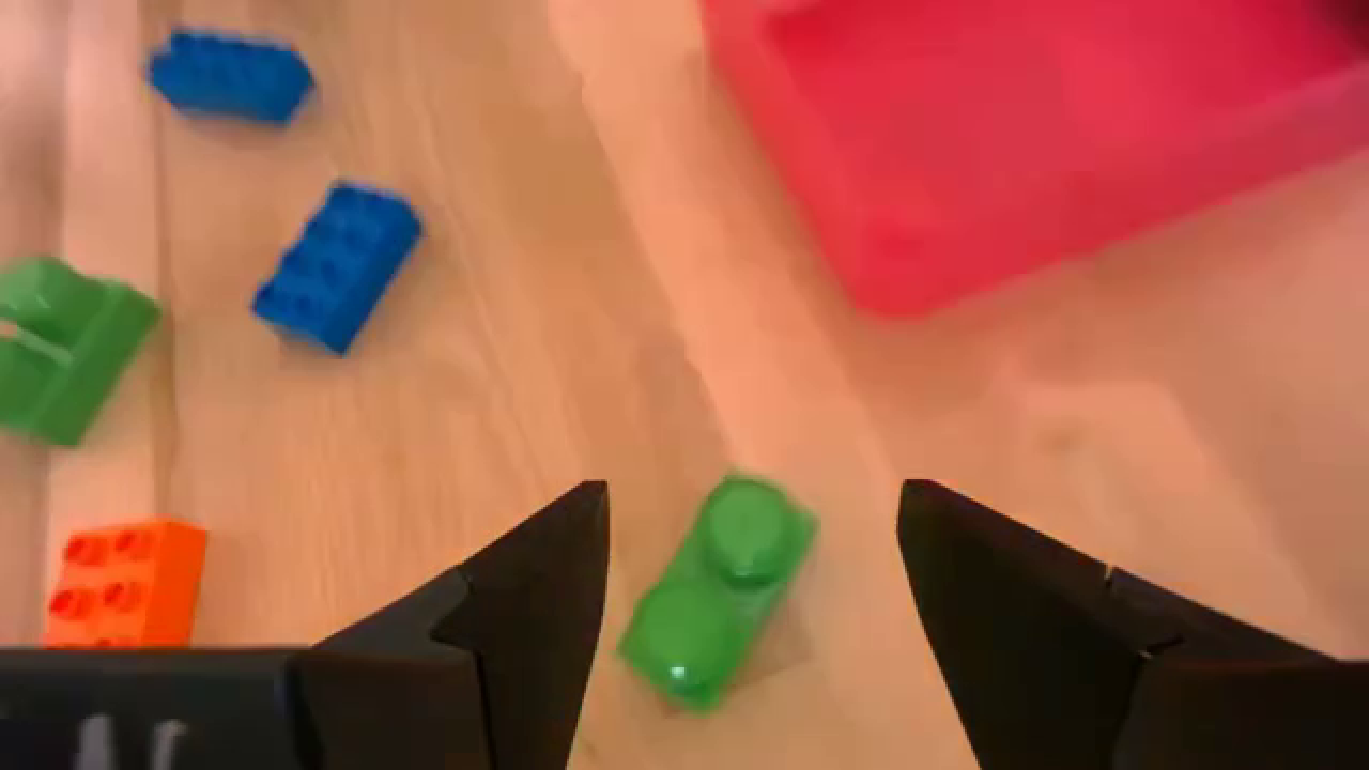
The green block at (717, 593), length end to end? Report lengths in cm.

5.9

Estimate the distance from the camera to the green block at (717, 593). Report lengths in cm.

17.4

What gripper opening do I need for the green block at (717, 593)? Report lengths in cm.

2.8

